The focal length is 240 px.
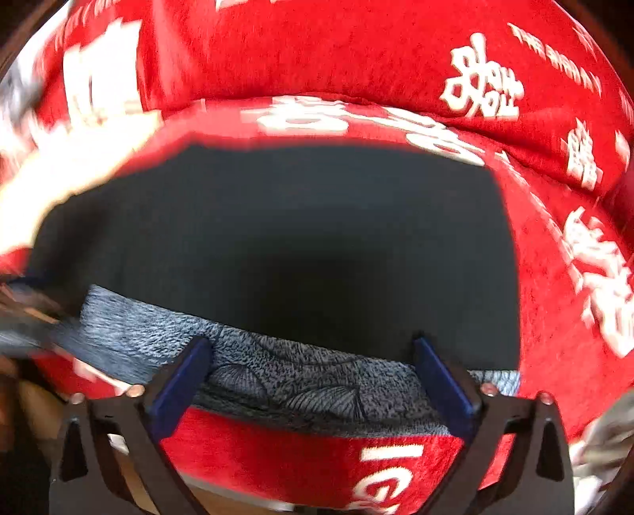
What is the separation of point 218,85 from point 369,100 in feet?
0.947

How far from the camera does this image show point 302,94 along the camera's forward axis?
36.0 centimetres

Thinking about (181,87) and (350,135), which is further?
(181,87)

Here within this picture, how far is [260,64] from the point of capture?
0.992ft

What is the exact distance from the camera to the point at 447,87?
0.279 meters

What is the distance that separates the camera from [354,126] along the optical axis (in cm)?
30.3

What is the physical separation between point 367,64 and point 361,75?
2.4 centimetres

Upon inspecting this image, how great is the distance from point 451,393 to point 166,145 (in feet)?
1.352

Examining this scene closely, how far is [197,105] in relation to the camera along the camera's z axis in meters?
0.379

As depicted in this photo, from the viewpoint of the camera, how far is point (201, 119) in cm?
33.3

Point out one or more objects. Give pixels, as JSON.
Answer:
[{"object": "red backrest", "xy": [317, 52]}]

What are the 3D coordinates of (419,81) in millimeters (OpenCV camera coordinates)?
(180, -319, 287)

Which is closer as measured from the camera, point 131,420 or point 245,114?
point 131,420

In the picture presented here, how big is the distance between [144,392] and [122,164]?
14.68 inches

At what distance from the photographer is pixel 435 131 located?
327 millimetres

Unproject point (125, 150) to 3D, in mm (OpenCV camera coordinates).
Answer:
(-334, -215, 299)

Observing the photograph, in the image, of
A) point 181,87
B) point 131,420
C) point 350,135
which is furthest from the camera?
point 181,87

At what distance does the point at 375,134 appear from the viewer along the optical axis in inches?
11.57
